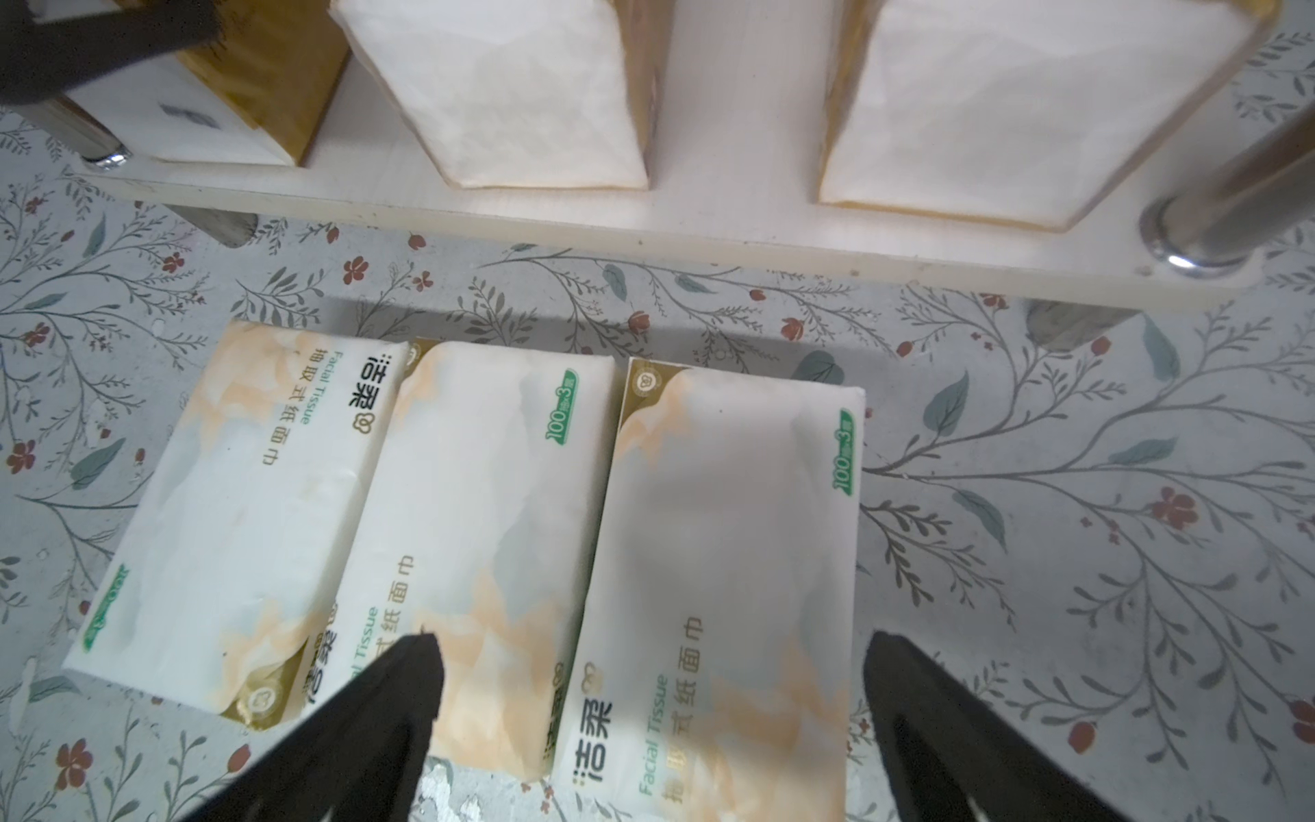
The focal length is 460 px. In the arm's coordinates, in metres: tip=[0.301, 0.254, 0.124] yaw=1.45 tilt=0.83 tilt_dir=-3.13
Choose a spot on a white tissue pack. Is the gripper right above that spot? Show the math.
White tissue pack: pixel (705, 717)
Where the gripper would land: (678, 639)
Offset right in the image: about 0.007 m
Offset up in the image: about -0.019 m
Image right, in the arm's axes = (cos(yaw), sin(yaw)) = (cos(1.45), sin(1.45)) = (0.121, 0.993)
Image up, in the arm's axes = (-sin(yaw), cos(yaw)) = (-0.993, 0.121)
Move = offset right * image right + offset up * image up = 0.007 * (0.121, 0.993) + (-0.019) * (-0.993, 0.121) = (0.020, 0.005) m
New position = tip + move = (0.301, 0.254) + (0.020, 0.005) = (0.321, 0.259) m
Length of the move = sqrt(0.020^2 + 0.005^2) = 0.021 m
Lined up (within 0.02 m)? 0.021 >= 0.02, so no
